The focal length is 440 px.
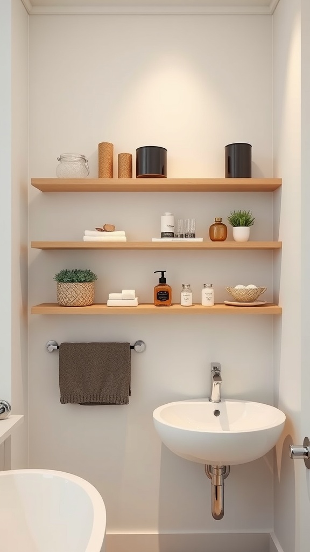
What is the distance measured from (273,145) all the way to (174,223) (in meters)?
0.65

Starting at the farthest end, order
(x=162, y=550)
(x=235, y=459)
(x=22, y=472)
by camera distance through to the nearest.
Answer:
(x=162, y=550)
(x=235, y=459)
(x=22, y=472)

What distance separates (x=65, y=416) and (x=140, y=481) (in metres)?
0.50

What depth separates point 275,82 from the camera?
217 cm

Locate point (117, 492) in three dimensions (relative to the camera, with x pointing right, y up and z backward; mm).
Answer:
(-189, -1094, -2207)

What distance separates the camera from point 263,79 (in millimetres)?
2215

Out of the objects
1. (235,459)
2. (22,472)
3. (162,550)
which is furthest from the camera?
(162,550)

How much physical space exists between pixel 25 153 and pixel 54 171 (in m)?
0.16

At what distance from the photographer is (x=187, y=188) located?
6.96 feet

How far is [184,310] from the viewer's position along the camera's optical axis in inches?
79.5

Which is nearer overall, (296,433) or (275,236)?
(296,433)

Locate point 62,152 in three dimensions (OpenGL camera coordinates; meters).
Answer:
(-0.47, 0.62, -2.21)

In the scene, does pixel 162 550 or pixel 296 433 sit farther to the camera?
pixel 162 550

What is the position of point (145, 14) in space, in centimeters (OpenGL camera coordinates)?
(-5, 131, -220)

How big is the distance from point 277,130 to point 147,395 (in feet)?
4.82

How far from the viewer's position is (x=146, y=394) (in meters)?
2.21

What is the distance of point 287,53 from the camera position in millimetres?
1968

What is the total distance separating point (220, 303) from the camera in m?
2.22

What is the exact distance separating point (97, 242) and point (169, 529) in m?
1.49

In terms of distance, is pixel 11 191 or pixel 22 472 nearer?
pixel 22 472

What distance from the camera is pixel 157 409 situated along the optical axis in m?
2.02

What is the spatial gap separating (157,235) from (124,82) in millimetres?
792

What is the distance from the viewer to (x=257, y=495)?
87.3 inches
